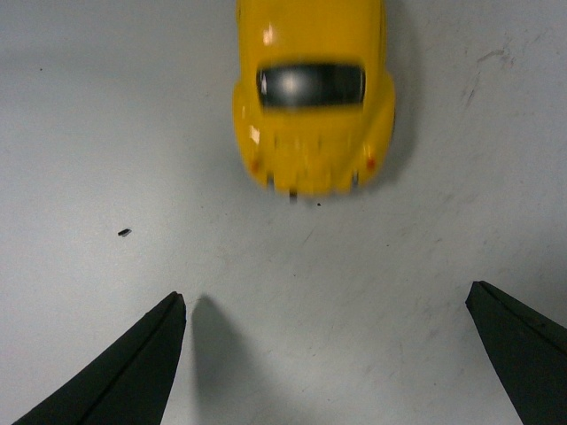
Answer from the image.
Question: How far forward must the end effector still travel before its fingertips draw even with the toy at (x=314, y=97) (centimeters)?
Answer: Around 1.4 cm to go.

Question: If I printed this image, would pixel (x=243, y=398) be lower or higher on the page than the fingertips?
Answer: Pixel (x=243, y=398) is lower in the image.

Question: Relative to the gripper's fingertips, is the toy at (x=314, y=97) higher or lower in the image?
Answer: In the image, the toy at (x=314, y=97) appears higher than the gripper's fingertips.

